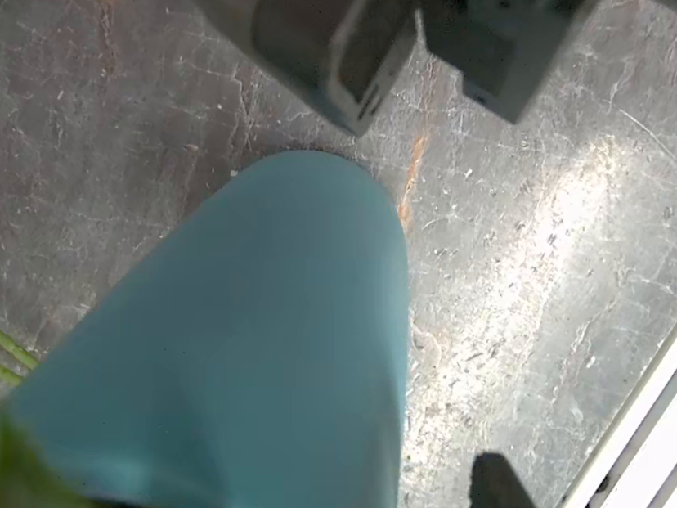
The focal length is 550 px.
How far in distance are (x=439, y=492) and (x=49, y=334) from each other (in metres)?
0.222

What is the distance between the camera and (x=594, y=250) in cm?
27.5

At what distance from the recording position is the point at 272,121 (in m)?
0.270

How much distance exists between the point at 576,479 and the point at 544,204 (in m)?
0.144

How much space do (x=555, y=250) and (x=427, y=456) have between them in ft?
0.408

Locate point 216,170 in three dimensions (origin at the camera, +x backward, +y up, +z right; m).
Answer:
(-0.277, 0.041, -0.060)

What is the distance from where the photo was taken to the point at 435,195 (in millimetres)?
273

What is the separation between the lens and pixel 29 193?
0.285 meters

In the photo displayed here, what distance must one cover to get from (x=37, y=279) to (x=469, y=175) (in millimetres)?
227

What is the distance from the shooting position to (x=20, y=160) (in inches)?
11.06

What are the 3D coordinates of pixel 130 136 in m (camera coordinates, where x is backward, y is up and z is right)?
(-0.275, 0.057, -0.103)

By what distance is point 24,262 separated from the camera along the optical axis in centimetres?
29.4

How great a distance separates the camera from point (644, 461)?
0.302 metres

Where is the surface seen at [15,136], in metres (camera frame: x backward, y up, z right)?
(-0.278, 0.057, -0.160)

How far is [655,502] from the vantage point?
307 millimetres

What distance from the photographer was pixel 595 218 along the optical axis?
0.888 ft

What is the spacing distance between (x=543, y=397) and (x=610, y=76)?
0.159m
